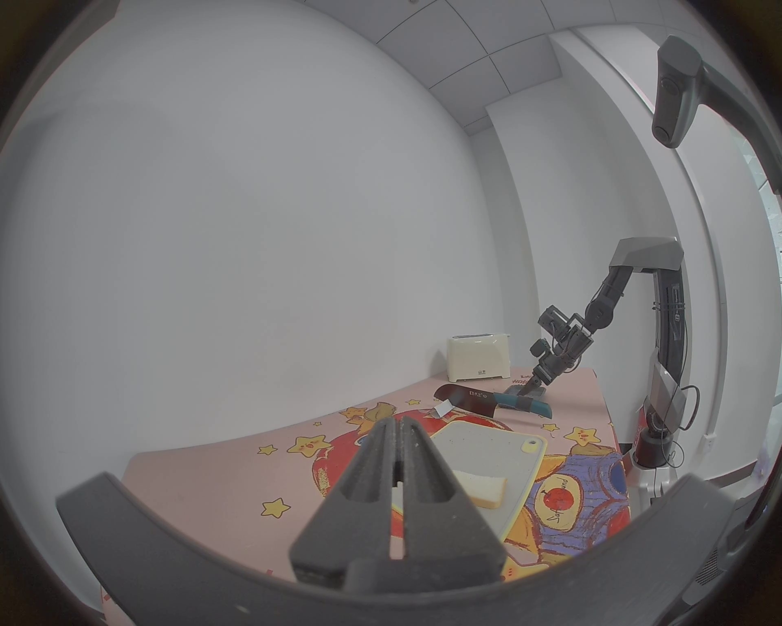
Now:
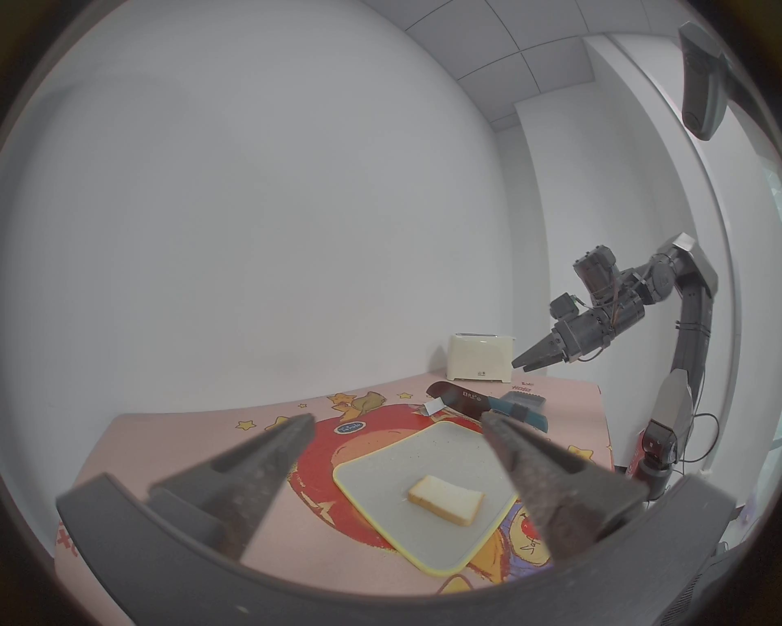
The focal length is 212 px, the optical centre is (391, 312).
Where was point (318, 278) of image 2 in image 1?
[319, 298]
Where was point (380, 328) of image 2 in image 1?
[381, 340]
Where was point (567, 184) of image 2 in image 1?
[543, 182]
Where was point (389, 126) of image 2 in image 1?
[371, 143]
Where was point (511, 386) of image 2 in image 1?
[511, 381]
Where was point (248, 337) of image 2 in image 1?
[258, 363]
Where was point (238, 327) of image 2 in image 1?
[247, 355]
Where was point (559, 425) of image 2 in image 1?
[562, 410]
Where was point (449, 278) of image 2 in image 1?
[439, 285]
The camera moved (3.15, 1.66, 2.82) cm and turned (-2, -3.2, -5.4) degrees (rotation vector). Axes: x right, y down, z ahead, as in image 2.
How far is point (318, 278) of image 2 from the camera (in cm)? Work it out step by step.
Match in image 1: (319, 298)
Lens distortion: small
Without the rotation = (319, 298) rotated by (2, 3.2, 5.4) degrees = (334, 285)
Parallax in x = 334 - 318 = 16 px
Pixels from centre = 334 - 391 = -57 px
Depth = (focal length * move right - pixels from centre * move ahead) / parallax = (212 * 3.15 - (-57) * 2.82) / 16 = (667.8 - (-160.74)) / 16 = 828.54 / 16 = 51.8 cm
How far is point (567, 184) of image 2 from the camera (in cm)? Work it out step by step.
Match in image 1: (543, 182)
Lens distortion: too large to triangulate
Estimated depth ~ 112.9 cm
